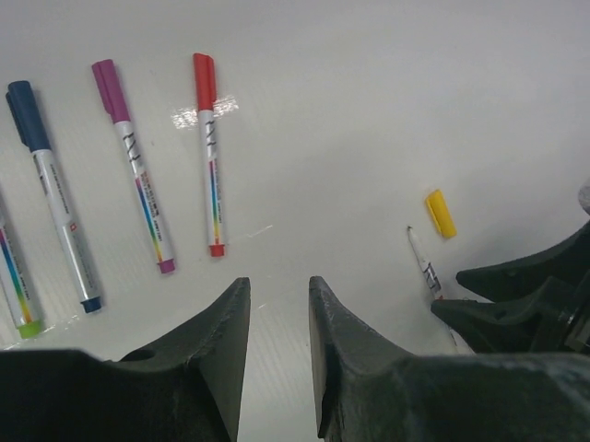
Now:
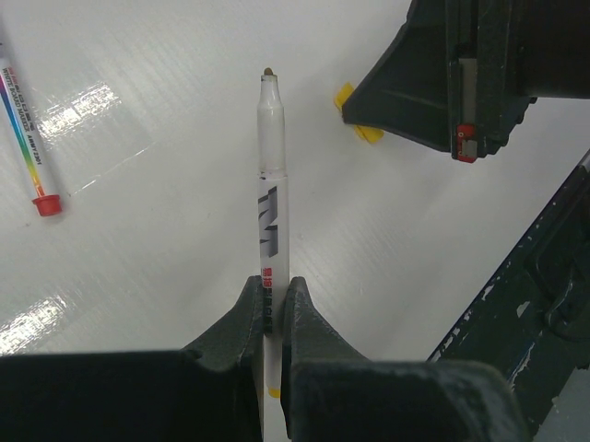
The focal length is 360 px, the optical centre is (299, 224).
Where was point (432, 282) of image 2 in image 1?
hidden
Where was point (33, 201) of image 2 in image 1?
[209, 246]
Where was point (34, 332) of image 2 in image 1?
hidden
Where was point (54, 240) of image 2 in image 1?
[213, 274]
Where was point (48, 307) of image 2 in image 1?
hidden
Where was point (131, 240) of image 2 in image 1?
[258, 284]
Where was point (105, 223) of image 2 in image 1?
[245, 269]
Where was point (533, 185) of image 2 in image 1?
hidden
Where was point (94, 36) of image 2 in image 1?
[268, 142]
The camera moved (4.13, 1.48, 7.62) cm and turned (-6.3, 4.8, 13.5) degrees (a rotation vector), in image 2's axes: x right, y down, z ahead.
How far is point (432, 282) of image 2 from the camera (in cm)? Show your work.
In image 1: hidden, so can't triangulate
Depth ≈ 25.3 cm
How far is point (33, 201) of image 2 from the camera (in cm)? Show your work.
In image 1: (209, 246)
Lens distortion: small
With the camera's turn undone = (209, 246) rotated by (6.3, -4.8, -13.5) degrees = (180, 231)
Disparity in x = 180 - 33 = 147 px
Pixels from centre = 180 - 299 = -119 px
Depth = (focal length * move right - pixels from centre * move ahead) / disparity = (360 * 4.13 - (-119) * 7.62) / 147 = (1486.8 - (-906.78)) / 147 = 2393.58 / 147 = 16.3 cm
